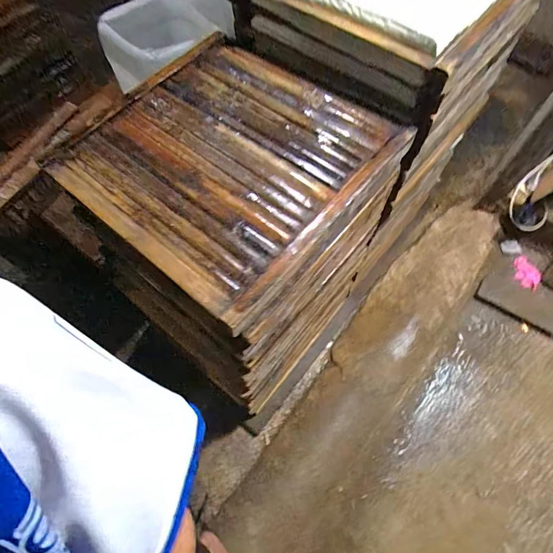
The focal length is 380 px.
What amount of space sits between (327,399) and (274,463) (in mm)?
274

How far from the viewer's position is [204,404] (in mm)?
1104

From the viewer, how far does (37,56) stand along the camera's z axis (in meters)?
1.994

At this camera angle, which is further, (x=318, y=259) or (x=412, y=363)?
(x=412, y=363)

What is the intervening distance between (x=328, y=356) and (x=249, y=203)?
34.19 inches

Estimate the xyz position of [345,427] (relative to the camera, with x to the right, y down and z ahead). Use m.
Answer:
(0.231, 0.509, 1.269)

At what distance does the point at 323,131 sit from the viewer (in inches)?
31.06

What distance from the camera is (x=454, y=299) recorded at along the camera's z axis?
1.437 m

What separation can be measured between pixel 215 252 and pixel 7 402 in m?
0.510

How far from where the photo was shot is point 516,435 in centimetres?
127.6

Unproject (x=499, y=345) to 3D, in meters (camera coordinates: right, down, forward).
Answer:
(0.835, 0.257, 1.414)

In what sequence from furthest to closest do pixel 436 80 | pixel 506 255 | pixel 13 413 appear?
1. pixel 506 255
2. pixel 436 80
3. pixel 13 413

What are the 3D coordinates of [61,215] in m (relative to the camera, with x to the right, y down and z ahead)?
(-0.726, -0.206, 1.272)

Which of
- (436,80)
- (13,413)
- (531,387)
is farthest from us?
(531,387)

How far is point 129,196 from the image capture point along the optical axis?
743mm

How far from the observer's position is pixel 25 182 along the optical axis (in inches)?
47.30

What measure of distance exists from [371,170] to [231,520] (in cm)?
112.7

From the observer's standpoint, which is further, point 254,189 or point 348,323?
point 348,323

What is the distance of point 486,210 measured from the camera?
5.047ft

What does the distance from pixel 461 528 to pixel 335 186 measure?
45.21 inches

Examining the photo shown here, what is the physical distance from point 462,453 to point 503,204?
0.946 metres

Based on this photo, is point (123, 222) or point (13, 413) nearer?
point (13, 413)

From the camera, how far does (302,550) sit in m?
1.148
